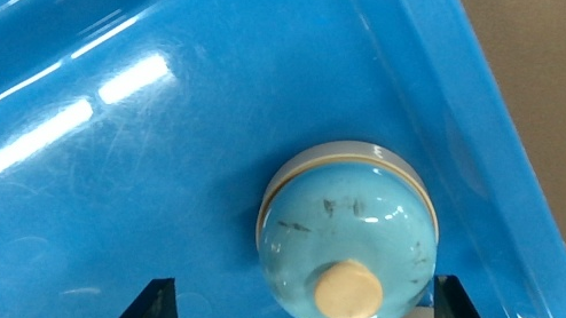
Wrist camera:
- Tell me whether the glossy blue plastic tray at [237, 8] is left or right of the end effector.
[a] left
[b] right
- a
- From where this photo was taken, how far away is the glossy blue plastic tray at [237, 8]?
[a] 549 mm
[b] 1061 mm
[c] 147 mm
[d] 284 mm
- c
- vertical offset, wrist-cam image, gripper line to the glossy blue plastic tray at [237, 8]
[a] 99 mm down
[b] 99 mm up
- b
